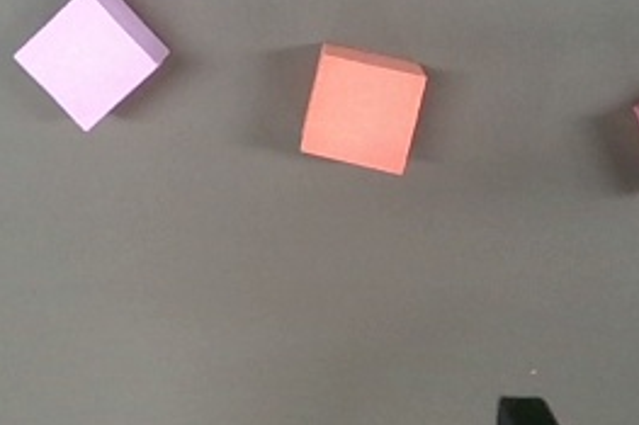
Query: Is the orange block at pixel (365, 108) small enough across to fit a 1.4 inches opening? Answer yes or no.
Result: no
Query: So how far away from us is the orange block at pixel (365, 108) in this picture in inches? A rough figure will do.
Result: approx. 22 inches
